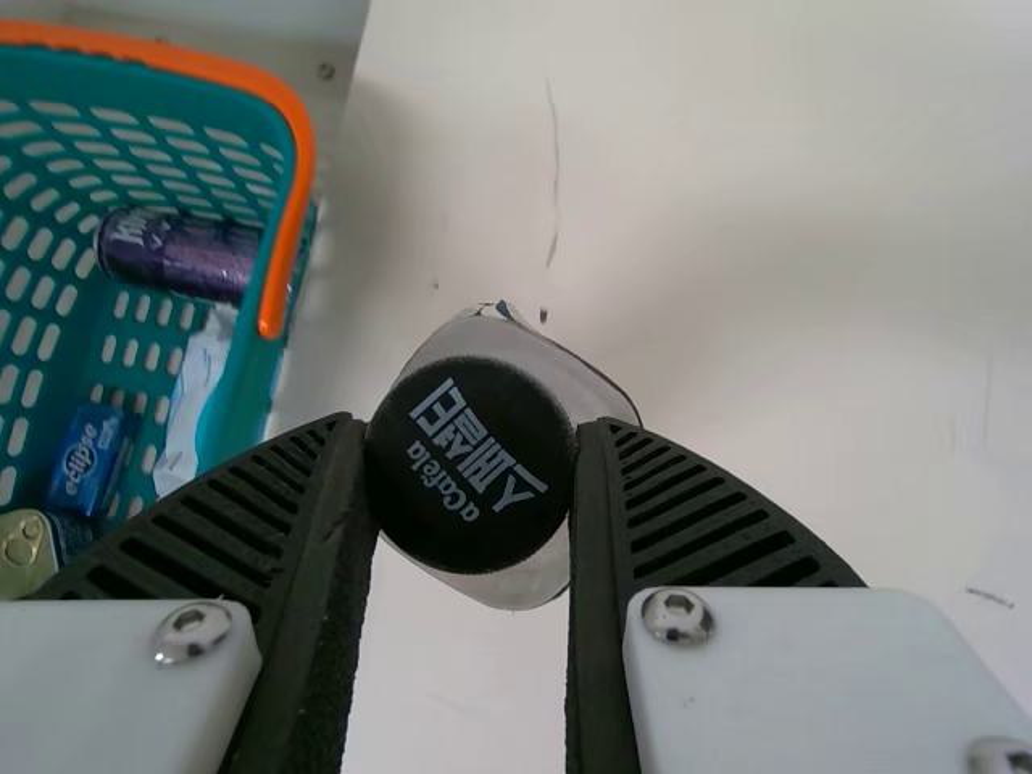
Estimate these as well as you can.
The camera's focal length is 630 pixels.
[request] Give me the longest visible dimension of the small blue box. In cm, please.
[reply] 7.5 cm
